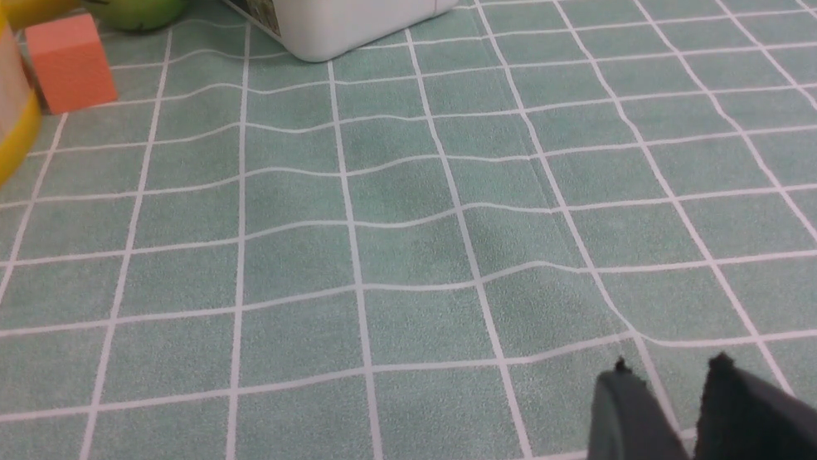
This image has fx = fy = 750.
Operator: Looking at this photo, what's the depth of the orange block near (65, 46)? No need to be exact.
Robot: 38 cm
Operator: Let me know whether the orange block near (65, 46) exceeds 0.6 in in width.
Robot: yes
